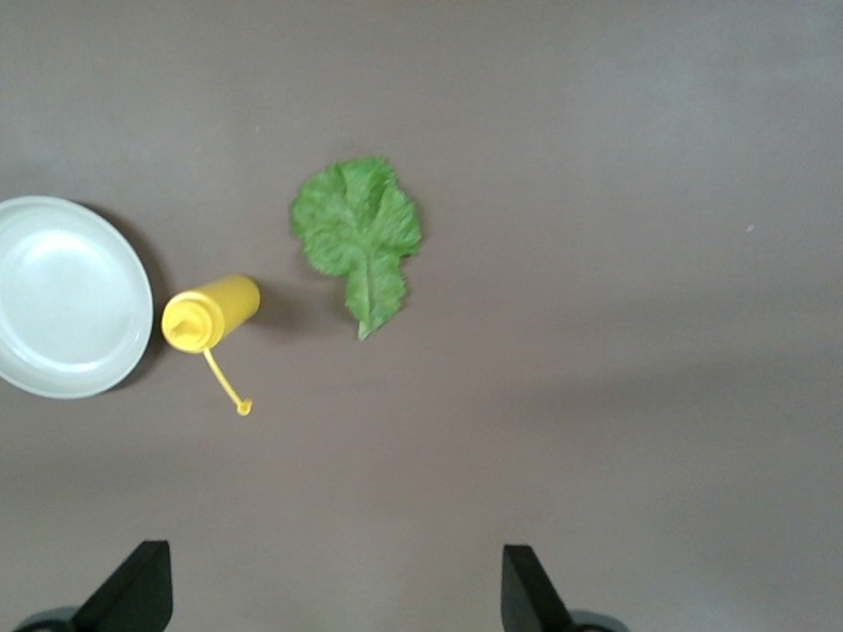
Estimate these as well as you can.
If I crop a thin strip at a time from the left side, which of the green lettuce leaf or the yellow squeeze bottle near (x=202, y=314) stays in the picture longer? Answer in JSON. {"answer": "the green lettuce leaf"}
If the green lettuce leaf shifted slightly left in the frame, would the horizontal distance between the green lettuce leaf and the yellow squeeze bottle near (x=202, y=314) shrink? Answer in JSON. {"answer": "yes"}
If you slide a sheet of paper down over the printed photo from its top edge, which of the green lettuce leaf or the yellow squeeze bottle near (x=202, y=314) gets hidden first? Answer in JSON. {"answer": "the green lettuce leaf"}
